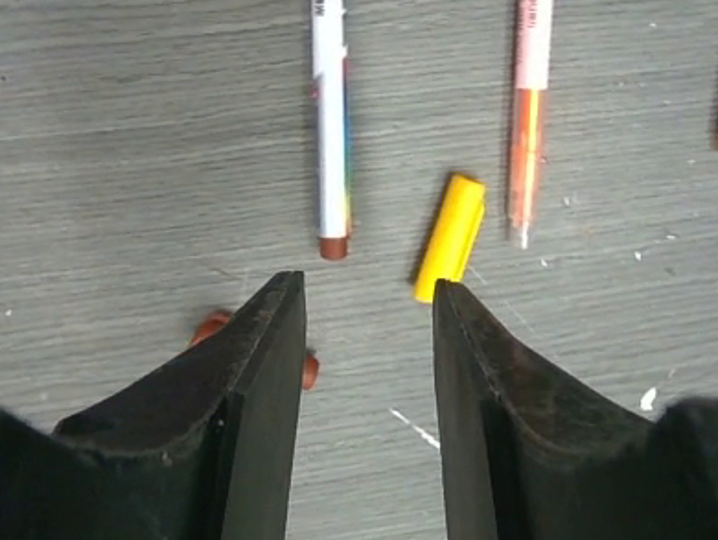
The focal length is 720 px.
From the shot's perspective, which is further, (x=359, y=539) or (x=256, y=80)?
(x=359, y=539)

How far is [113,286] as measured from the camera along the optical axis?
23.0 cm

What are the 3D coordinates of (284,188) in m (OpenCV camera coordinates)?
(-0.023, -0.026, 0.227)

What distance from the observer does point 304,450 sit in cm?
25.7

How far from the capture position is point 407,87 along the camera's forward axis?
22.2 cm

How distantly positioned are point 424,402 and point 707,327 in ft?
0.355

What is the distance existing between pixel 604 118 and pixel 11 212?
0.623 feet

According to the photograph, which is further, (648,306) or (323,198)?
(648,306)

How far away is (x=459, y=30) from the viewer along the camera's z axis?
0.218m

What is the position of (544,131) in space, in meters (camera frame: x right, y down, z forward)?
(0.060, -0.045, 0.231)

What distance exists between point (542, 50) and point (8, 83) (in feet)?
0.522

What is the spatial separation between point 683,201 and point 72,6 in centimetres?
20.7

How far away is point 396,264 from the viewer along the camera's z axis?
9.44 inches

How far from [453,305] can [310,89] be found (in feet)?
0.388

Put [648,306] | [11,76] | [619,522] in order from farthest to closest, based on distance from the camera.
[648,306] → [11,76] → [619,522]

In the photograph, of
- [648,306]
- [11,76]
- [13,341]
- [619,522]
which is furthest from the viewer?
[648,306]

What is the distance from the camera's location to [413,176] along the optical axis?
0.231 m

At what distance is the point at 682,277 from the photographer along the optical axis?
0.255 metres

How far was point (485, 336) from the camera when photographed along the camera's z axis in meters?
0.107

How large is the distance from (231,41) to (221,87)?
14mm

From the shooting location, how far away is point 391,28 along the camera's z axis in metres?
0.216

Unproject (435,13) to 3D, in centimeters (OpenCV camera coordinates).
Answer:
(2.4, -7.9, 21.6)
